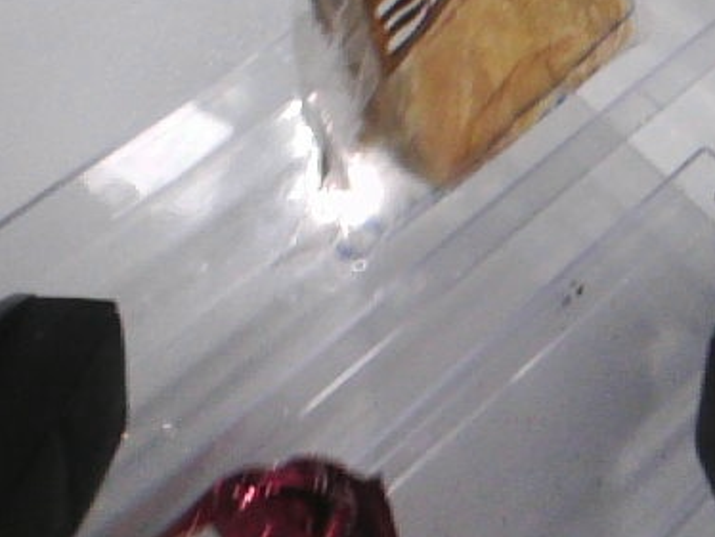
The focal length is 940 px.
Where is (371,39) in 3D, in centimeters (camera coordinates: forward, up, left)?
(21.9, 5.4, -0.3)

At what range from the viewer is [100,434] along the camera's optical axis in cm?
10.1

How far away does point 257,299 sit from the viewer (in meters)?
0.365

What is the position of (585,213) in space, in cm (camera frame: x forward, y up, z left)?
(37.0, 2.2, -9.1)

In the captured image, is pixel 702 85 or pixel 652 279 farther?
pixel 702 85

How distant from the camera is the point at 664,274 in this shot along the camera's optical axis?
35.7 cm

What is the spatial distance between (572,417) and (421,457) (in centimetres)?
5.6

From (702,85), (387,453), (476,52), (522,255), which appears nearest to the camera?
(476,52)

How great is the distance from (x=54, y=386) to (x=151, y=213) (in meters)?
0.297

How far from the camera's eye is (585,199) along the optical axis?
0.372 meters

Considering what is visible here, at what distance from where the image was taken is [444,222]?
0.373 metres

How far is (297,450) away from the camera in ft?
1.118

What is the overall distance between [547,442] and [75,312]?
0.257 m

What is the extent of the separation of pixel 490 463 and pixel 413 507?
0.030 metres

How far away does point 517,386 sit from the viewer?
13.57 inches

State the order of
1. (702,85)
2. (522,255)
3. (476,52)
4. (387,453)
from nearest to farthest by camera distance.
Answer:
(476,52) → (387,453) → (522,255) → (702,85)

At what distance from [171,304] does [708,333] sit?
0.664ft

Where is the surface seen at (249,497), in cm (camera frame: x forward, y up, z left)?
(21.7, -5.0, 2.3)

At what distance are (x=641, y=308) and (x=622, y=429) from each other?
0.153 feet

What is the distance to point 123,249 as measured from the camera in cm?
37.7

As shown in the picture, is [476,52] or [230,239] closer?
[476,52]

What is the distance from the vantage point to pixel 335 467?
8.56 inches

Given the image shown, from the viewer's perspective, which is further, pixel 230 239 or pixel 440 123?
pixel 230 239
